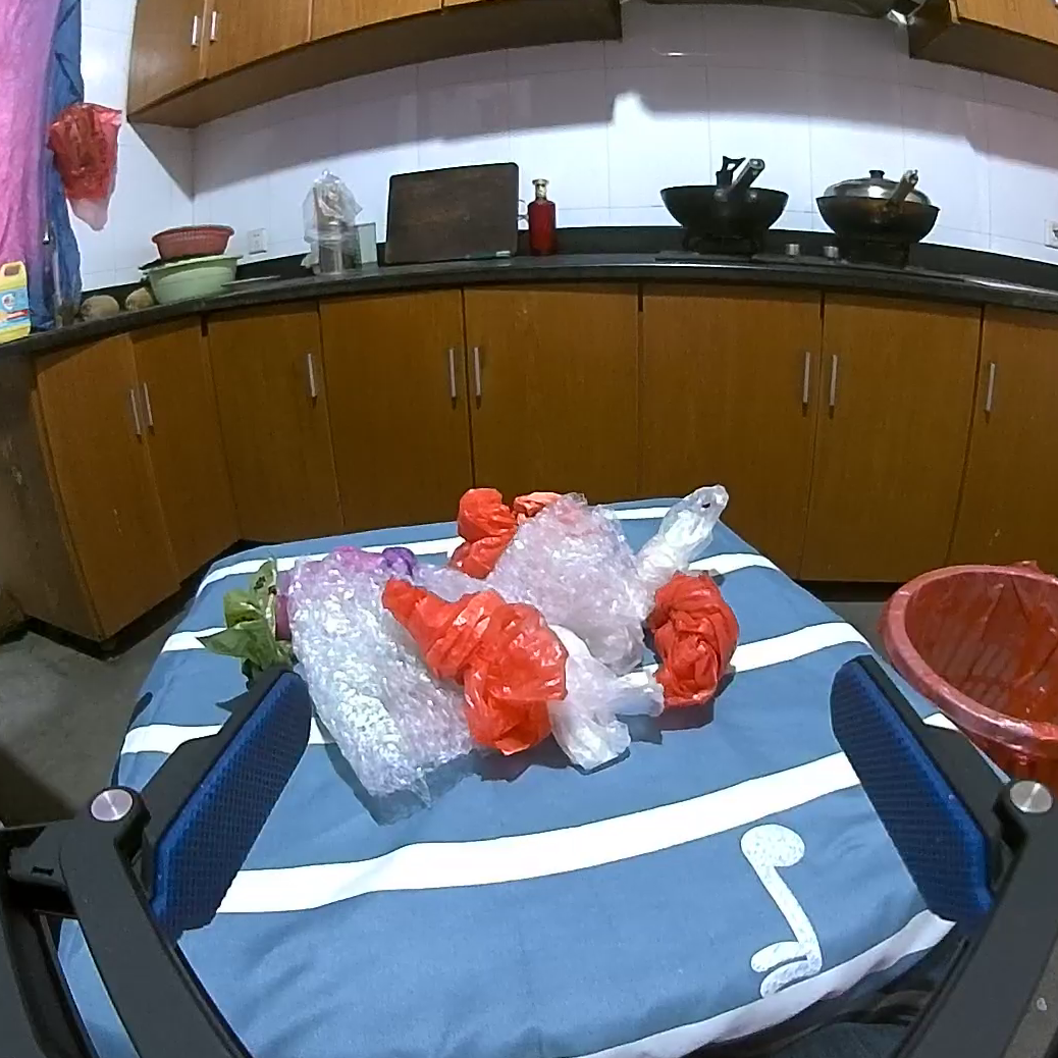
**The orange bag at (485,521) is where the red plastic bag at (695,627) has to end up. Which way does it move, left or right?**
left

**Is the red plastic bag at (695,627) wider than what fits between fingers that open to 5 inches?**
nope

